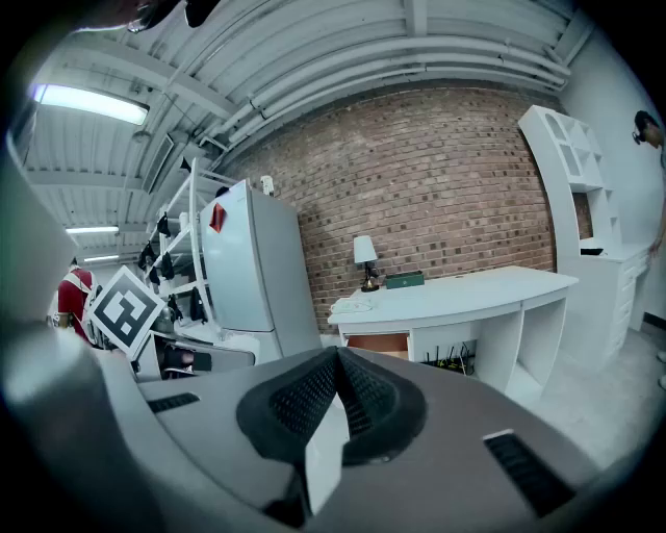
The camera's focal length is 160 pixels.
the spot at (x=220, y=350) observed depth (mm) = 146
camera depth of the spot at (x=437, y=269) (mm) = 1058
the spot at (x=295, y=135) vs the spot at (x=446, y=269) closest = spot at (x=446, y=269)
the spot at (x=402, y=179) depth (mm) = 1082
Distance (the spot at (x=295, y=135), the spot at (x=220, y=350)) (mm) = 1960
